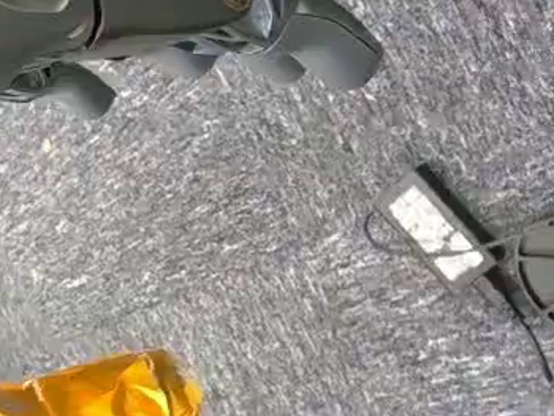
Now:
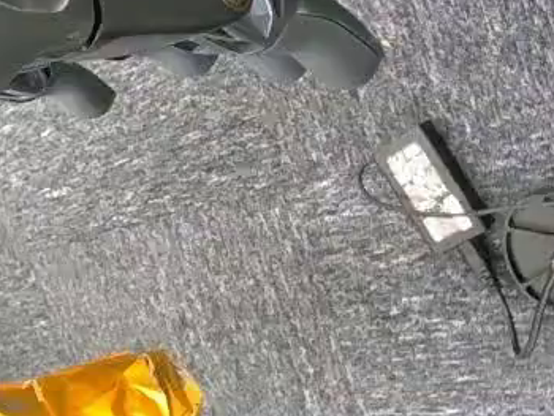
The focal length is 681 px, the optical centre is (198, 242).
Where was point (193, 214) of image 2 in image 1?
[211, 285]
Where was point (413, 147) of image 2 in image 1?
[413, 191]
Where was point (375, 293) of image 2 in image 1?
[401, 339]
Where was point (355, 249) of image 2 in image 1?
[373, 298]
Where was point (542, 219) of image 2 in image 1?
[550, 243]
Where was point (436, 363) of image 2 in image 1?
[473, 402]
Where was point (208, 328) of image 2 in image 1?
[241, 396]
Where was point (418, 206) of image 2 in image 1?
[427, 248]
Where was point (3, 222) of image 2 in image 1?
[29, 317]
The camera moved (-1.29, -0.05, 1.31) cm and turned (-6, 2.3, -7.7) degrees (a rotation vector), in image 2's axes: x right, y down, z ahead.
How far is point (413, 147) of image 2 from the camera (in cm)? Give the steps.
In image 1: (413, 191)
Lens distortion: small
Corrected for the turn = (413, 191) rotated by (6, -2.3, 7.7) degrees = (395, 147)
Disparity in x = 395 - 413 = -18 px
Pixels from centre = 395 - 198 = 197 px
Depth = (focal length * move right - pixels from centre * move ahead) / disparity = (681 * (-1.29) - 197 * 1.31) / (-18) = (-878.49 - 258.07) / (-18) = -1136.56 / (-18) = 63.1 cm
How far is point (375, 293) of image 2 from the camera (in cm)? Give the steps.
In image 1: (401, 339)
Lens distortion: small
Corrected for the turn = (401, 339) rotated by (6, -2.3, 7.7) degrees = (360, 290)
Disparity in x = 360 - 375 = -15 px
Pixels from centre = 360 - 198 = 162 px
Depth = (focal length * move right - pixels from centre * move ahead) / disparity = (681 * (-1.29) - 162 * 1.31) / (-15) = (-878.49 - 212.22) / (-15) = -1090.71 / (-15) = 72.7 cm
